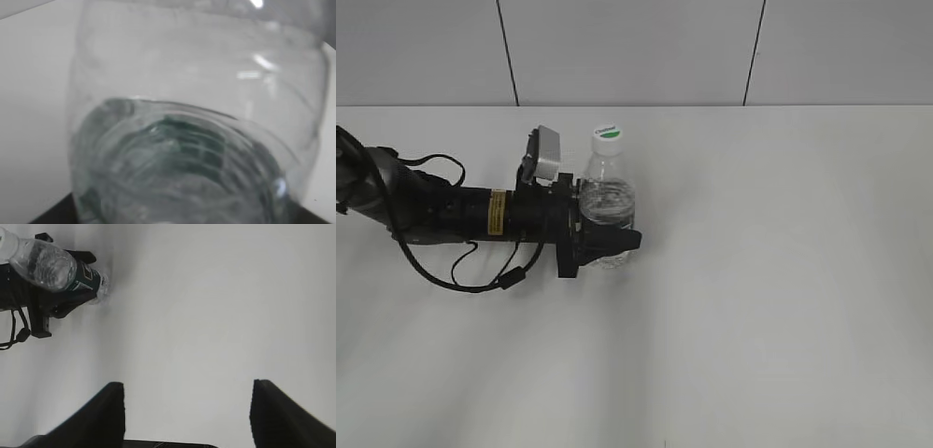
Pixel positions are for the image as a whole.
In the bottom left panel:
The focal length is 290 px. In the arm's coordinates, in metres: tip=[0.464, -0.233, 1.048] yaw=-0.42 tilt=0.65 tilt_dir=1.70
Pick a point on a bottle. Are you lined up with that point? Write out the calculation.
Bottle: at (56, 269)
Spot straight below the gripper: (261, 382)
Offset right in the picture ≈ -0.231 m
Offset up in the picture ≈ 0.143 m
Picture right, in the arm's axes = (cos(yaw), sin(yaw)) = (cos(-0.42), sin(-0.42)) = (0.913, -0.408)
Picture up, in the arm's axes = (-sin(yaw), cos(yaw)) = (0.408, 0.913)
Move = offset right × picture right + offset up × picture up = -0.231 × (0.913, -0.408) + 0.143 × (0.408, 0.913) = (-0.153, 0.225) m
New position = tip + move = (0.464, -0.233) + (-0.153, 0.225) = (0.311, -0.008) m
Length of the move = √((-0.153)² + 0.225²) = 0.272 m
Lined up (within 0.02 m)? 0.272 ≥ 0.02, so no
